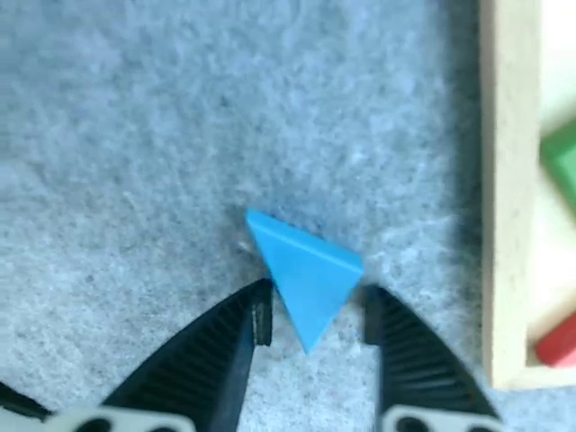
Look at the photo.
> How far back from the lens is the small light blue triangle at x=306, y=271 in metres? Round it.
0.11 m or so.
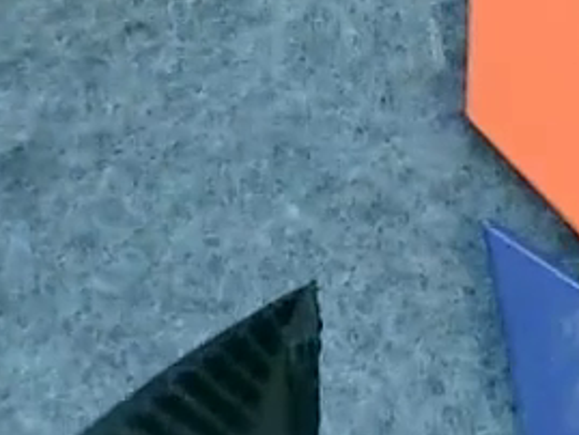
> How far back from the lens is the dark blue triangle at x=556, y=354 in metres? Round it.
0.18 m or so.
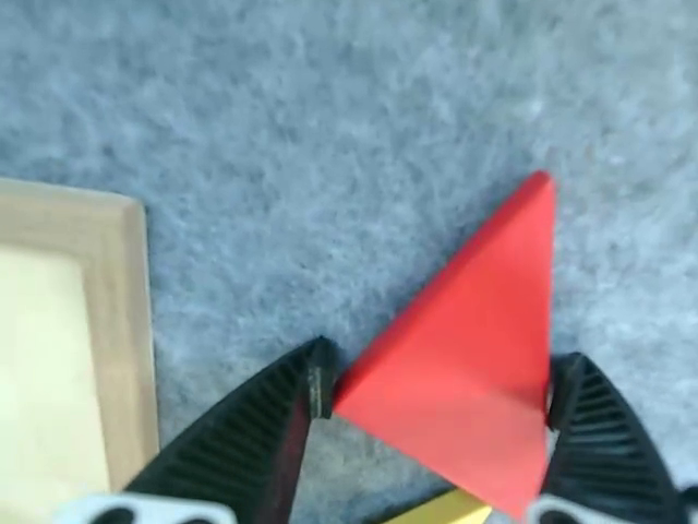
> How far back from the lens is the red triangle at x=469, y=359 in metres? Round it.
0.11 m or so.
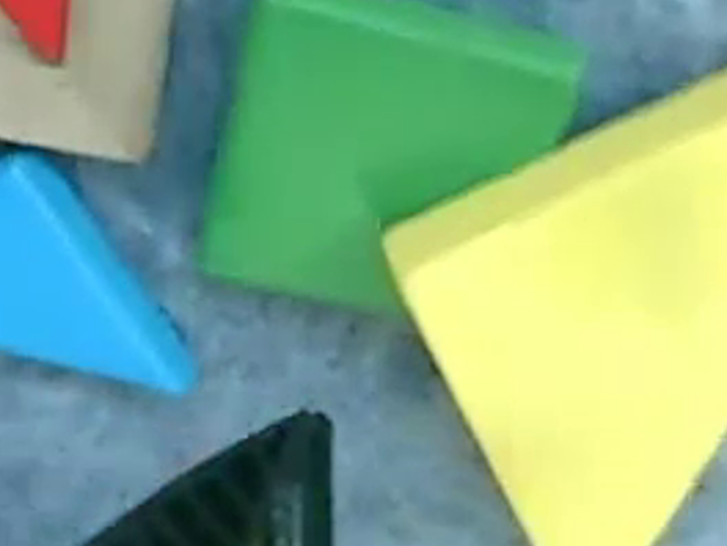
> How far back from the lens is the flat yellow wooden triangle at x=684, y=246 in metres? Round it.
0.13 m or so.
